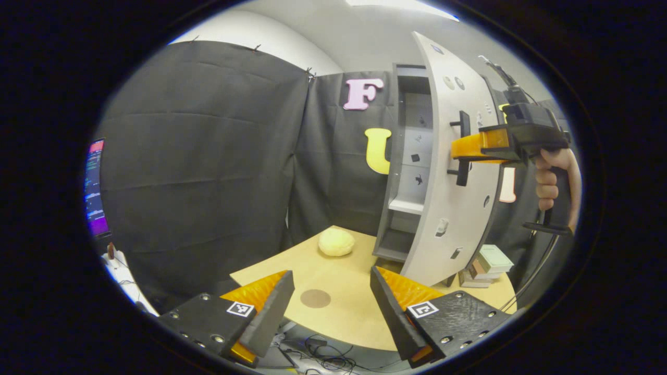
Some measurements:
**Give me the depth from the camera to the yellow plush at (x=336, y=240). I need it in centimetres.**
75.0cm

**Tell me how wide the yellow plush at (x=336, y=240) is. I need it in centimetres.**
17.5cm

